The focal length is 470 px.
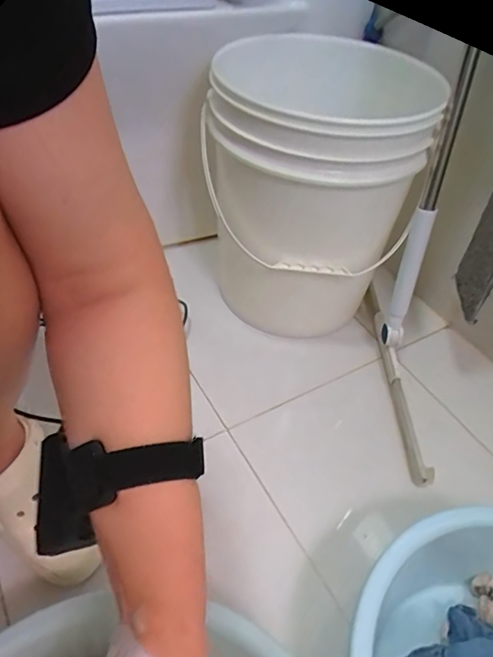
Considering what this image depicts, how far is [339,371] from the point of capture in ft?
2.363

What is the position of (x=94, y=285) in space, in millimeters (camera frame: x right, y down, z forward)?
(-84, -24, 261)

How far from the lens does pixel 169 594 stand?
0.789 feet

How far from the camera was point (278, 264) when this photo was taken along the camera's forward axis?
2.074ft

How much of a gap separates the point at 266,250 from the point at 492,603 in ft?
1.532

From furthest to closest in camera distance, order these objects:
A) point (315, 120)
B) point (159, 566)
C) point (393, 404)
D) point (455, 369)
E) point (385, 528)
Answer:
point (455, 369)
point (393, 404)
point (385, 528)
point (315, 120)
point (159, 566)

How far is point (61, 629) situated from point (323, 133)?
20.12 inches

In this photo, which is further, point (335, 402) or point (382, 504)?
point (335, 402)

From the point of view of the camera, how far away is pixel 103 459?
26.2 centimetres

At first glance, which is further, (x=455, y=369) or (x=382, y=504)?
(x=455, y=369)

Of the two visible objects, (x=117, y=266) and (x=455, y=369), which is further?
(x=455, y=369)

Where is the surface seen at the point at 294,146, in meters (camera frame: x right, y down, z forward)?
(0.053, -0.202, 0.525)

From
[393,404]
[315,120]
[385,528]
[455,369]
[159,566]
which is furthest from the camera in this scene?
[455,369]

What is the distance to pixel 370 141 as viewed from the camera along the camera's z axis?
50.4 cm

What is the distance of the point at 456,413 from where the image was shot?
0.683m

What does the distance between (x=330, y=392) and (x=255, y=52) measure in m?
0.517

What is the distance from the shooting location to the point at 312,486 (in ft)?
2.105

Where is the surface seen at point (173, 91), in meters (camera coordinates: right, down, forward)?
(-0.143, -0.467, 0.933)

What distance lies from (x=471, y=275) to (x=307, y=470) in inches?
13.73

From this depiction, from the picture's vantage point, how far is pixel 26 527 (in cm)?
47.8

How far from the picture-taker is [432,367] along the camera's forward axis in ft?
2.439

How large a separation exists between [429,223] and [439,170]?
7.4 centimetres

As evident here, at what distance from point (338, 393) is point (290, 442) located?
0.330 ft
